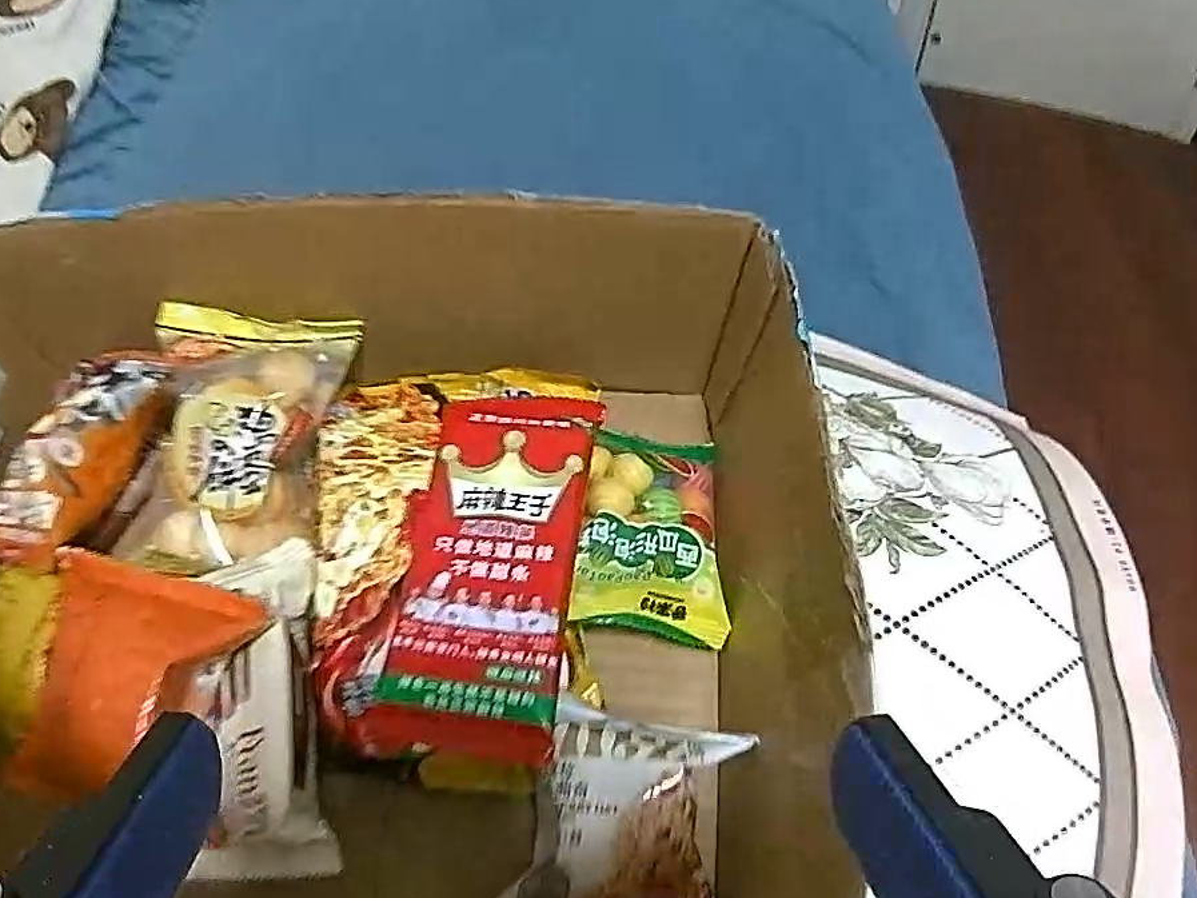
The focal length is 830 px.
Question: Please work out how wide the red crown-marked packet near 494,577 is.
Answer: In reality, the red crown-marked packet near 494,577 is 6.0 centimetres wide.

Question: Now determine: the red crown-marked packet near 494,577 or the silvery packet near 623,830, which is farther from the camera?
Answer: For the red crown-marked packet near 494,577 versus the silvery packet near 623,830, the deeper object is the red crown-marked packet.

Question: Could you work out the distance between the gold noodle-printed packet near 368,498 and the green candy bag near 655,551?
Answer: The real-world distance between the gold noodle-printed packet near 368,498 and the green candy bag is approximately 11.5 centimetres.

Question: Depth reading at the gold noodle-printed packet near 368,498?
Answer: The gold noodle-printed packet near 368,498 has a depth from the camera of 32.9 centimetres.

